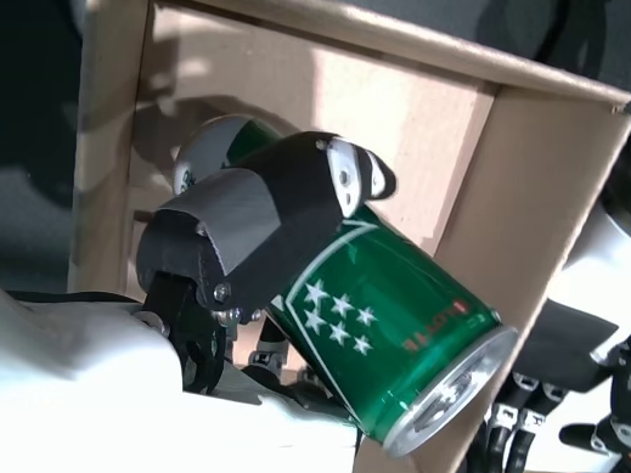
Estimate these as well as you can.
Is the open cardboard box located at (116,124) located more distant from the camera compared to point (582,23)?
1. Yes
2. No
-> 2. No
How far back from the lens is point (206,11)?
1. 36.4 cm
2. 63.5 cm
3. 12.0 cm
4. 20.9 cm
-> 4. 20.9 cm
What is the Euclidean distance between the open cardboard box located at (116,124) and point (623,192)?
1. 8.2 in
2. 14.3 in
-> 1. 8.2 in
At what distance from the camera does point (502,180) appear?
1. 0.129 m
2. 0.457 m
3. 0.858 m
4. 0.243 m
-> 4. 0.243 m
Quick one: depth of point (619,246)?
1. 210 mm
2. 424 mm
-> 1. 210 mm
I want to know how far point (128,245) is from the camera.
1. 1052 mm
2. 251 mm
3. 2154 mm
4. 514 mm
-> 2. 251 mm
